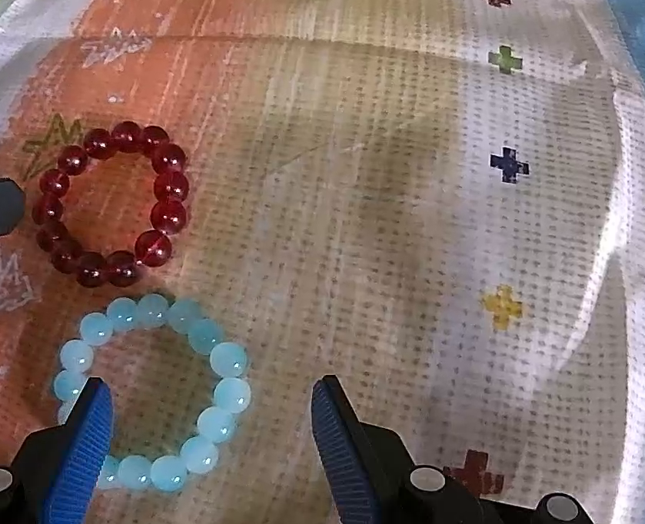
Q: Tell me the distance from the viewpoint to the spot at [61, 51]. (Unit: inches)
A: 8.5
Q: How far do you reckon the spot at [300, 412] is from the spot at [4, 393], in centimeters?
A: 11.2
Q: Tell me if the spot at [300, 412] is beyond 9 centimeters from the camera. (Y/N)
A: Y.
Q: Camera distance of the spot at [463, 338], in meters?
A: 0.152
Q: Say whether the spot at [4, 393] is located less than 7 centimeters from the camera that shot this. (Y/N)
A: N.
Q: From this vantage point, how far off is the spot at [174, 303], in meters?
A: 0.159
